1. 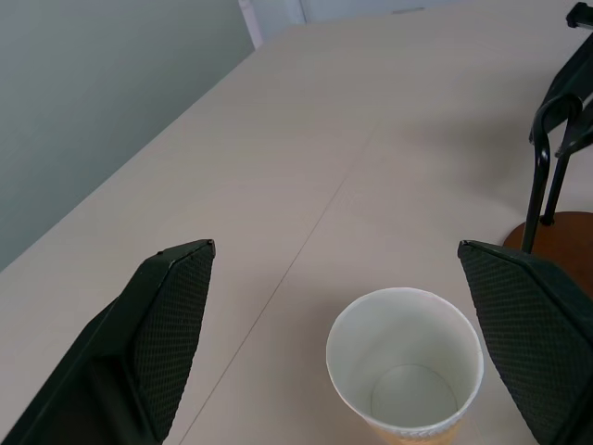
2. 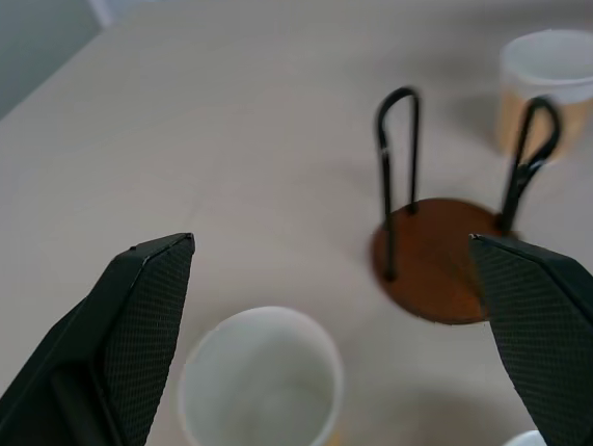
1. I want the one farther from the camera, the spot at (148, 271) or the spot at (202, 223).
the spot at (202, 223)
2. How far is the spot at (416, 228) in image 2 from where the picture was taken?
31.0 centimetres
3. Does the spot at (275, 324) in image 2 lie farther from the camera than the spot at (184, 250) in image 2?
yep
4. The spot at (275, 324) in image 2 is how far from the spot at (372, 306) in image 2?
9.5 centimetres
